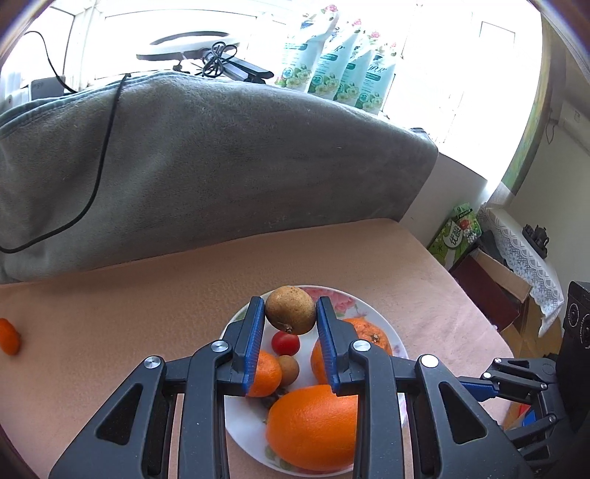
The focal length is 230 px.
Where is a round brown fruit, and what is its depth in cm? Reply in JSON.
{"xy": [290, 308], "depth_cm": 11.3}
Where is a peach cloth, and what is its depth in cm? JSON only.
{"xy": [187, 288], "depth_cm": 21.6}
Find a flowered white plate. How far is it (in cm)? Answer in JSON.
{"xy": [246, 415], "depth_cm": 13.1}
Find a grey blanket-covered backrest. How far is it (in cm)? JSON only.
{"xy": [207, 162], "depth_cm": 17.6}
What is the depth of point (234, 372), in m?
0.070
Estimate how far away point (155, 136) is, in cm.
14.4
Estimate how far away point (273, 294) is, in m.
0.121
